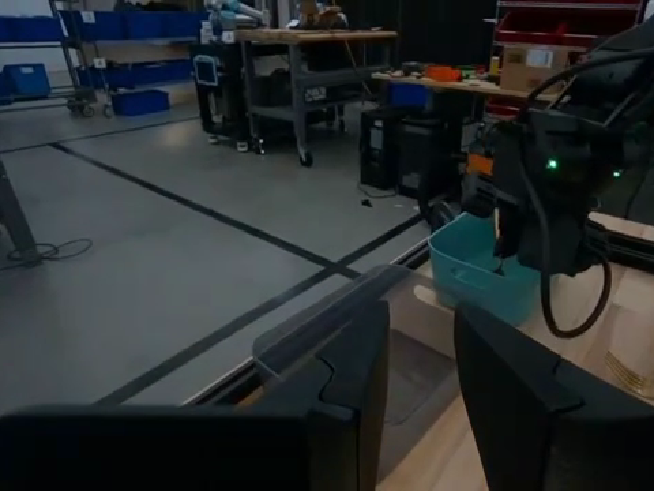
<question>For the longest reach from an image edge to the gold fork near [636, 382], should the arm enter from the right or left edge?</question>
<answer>Left</answer>
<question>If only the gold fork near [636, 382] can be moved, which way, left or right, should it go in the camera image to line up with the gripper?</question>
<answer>Left</answer>
